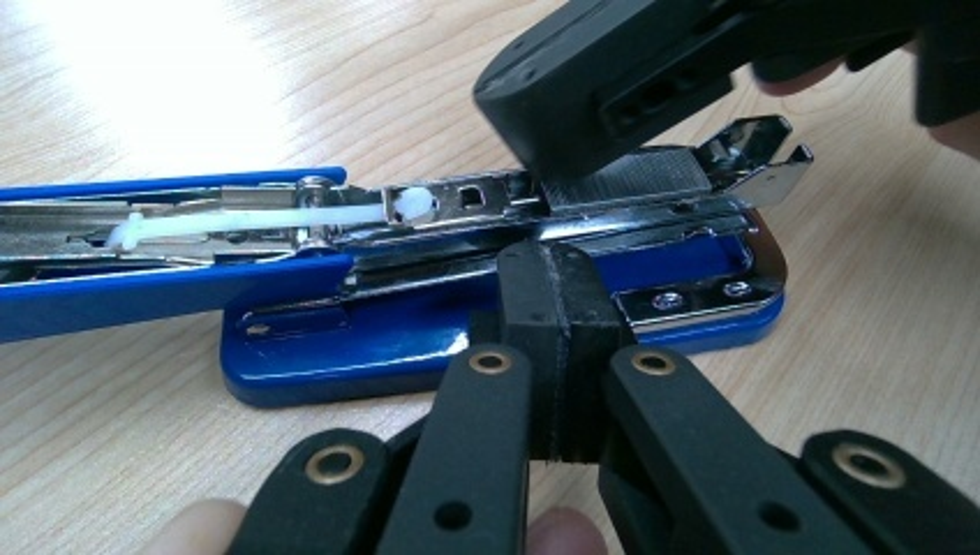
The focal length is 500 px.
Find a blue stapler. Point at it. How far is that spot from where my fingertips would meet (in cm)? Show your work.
Where the fingertips would meet: pixel (532, 311), depth ≈ 11.4 cm
Blue stapler: pixel (345, 271), depth ≈ 9.5 cm
Ahead = object depth − fingertip depth = 9.5 − 11.4 = -1.9 cm
Right of the fingertips ≈ -3.7 cm
Down from the fingertips ≈ -0.9 cm
Distance = √(ahead² + right² + down²) = √((-1.9)² + (-3.7)² + (-0.9)²) = 4.3 cm
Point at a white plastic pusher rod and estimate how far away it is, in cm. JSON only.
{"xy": [142, 227], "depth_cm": 9.2}
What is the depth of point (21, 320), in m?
0.085
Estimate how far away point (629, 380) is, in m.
0.052
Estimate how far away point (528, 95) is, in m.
0.084
